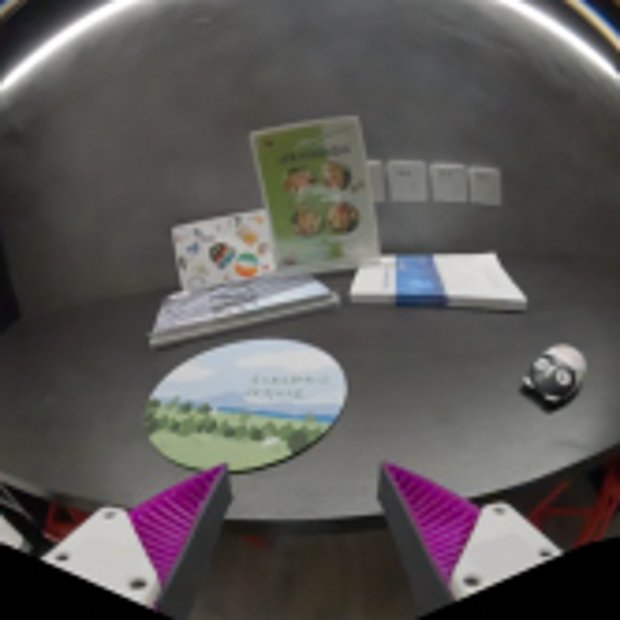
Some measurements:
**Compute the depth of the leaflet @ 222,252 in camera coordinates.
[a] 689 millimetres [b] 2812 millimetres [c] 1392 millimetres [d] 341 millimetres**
[a]

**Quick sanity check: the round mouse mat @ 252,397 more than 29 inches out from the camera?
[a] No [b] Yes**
[a]

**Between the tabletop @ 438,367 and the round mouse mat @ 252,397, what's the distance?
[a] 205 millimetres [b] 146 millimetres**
[a]

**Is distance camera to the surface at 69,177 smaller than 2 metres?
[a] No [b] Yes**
[b]

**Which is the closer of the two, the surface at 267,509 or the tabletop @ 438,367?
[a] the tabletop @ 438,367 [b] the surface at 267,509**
[b]

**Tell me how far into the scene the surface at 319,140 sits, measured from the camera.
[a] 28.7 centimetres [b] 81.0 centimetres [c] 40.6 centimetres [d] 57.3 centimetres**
[d]

